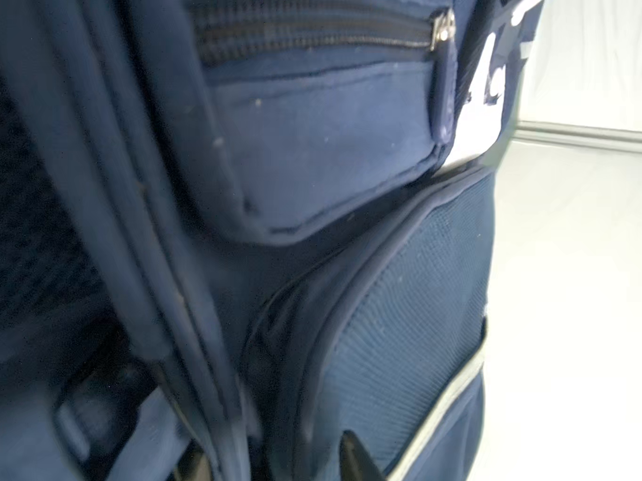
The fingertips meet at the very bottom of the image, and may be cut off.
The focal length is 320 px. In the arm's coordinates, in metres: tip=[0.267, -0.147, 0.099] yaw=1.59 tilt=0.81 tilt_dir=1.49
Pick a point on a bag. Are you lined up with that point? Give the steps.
Bag: at (316, 146)
Going straight down, the gripper lands at: (272, 457)
Gap right in the picture ≈ 0.021 m
Gap up in the picture ≈ 0.079 m
Picture right, in the arm's axes = (cos(yaw), sin(yaw)) = (cos(1.59), sin(1.59)) = (-0.019, 1.000)
Picture up, in the arm's axes = (-sin(yaw), cos(yaw)) = (-1.000, -0.019)
Move = gap right × picture right + gap up × picture up = 0.021 × (-0.019, 1.000) + 0.079 × (-1.000, -0.019) = (-0.079, 0.019) m
New position = tip + move = (0.267, -0.147) + (-0.079, 0.019) = (0.188, -0.128) m
Length of the move = √((-0.079)² + 0.019²) = 0.081 m
Lined up (within 0.02 m)? 0.081 ≥ 0.02, so no
